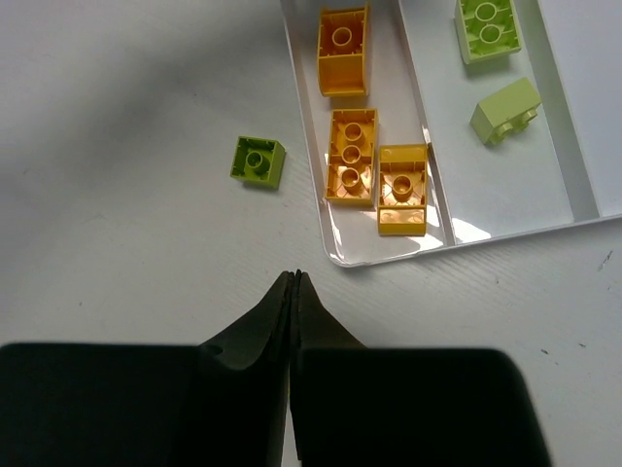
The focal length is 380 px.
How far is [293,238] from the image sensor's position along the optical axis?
289 millimetres

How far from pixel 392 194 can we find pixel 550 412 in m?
0.171

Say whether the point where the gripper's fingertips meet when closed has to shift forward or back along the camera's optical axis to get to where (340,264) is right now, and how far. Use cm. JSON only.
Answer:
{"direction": "forward", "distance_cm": 12.1}

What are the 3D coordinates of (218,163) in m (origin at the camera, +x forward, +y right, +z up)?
(0.312, -0.076, 0.062)

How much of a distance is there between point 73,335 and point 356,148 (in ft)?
0.947

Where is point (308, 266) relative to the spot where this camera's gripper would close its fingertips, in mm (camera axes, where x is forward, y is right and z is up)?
(135, 4, -3)

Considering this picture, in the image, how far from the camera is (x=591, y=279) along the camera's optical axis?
238mm

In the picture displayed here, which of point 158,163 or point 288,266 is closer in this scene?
point 288,266

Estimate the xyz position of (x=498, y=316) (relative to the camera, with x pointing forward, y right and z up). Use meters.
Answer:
(0.249, 0.123, -0.051)

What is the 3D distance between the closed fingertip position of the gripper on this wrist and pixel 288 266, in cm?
13.9

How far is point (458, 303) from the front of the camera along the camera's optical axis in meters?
0.256

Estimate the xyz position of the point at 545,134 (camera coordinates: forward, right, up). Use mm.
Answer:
(252, 157, 70)

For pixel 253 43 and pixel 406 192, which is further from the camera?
pixel 253 43

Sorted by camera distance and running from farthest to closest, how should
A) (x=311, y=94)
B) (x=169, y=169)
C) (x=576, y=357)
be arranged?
1. (x=169, y=169)
2. (x=311, y=94)
3. (x=576, y=357)

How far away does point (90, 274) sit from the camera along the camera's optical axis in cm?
33.2

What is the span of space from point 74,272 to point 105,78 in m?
0.181

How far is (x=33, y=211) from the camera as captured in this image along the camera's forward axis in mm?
356

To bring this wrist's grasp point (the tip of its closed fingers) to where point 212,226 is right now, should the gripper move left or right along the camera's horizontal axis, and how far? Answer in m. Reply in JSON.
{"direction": "left", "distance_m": 0.074}

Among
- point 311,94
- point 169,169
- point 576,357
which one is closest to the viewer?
point 576,357

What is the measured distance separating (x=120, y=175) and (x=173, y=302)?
0.125m

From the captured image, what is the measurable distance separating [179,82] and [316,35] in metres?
0.125

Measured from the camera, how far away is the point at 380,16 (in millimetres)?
289

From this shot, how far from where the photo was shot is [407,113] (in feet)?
0.906

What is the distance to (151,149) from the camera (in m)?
0.330

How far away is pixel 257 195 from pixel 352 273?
0.318 feet

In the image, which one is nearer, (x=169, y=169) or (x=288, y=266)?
(x=288, y=266)

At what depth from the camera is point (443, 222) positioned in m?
0.262
